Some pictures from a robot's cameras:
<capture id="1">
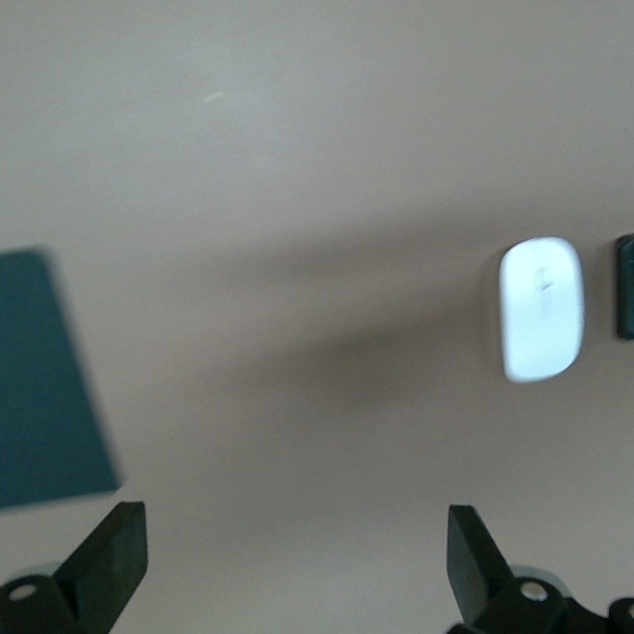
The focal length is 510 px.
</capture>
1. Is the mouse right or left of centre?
right
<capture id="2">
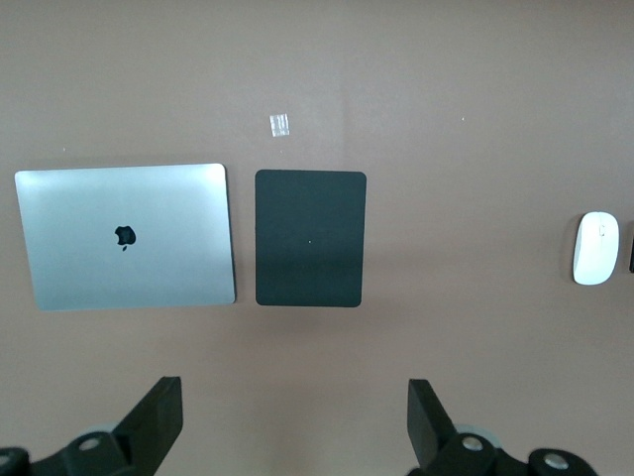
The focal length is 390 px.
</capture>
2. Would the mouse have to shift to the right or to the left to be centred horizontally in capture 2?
left
